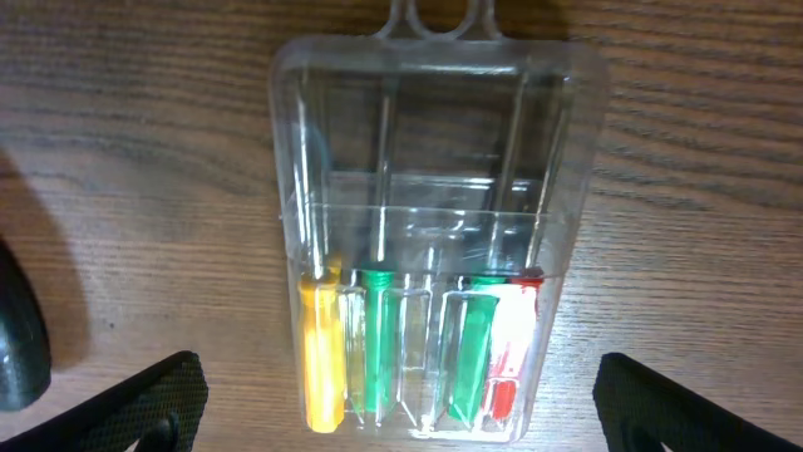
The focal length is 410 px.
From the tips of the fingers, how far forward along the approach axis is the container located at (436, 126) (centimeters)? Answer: 3.5 centimeters
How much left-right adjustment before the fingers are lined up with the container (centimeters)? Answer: right 1.0 centimeters
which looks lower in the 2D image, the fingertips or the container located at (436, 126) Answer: the fingertips
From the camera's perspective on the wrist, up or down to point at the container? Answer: up
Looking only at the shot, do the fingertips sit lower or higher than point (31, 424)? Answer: higher
